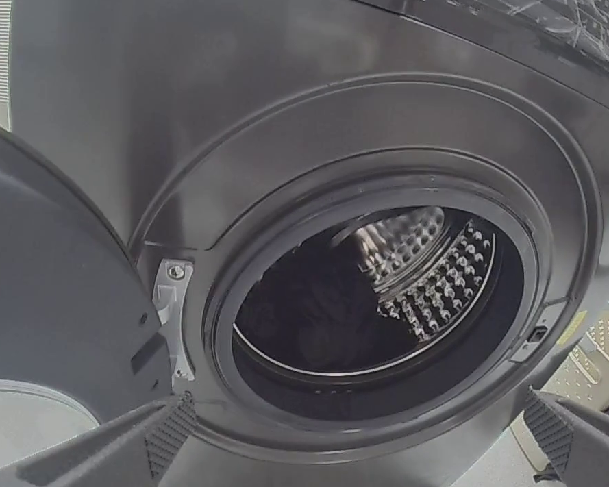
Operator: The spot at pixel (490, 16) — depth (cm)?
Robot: 16.2 centimetres.
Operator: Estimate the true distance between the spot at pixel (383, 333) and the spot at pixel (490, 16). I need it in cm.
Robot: 42.9 centimetres.
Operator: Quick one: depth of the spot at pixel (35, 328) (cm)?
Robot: 12.3 centimetres.
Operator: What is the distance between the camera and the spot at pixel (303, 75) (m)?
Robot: 0.180 metres.
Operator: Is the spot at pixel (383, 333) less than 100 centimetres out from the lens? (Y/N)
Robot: Y.
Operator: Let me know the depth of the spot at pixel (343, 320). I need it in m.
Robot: 0.494 metres.
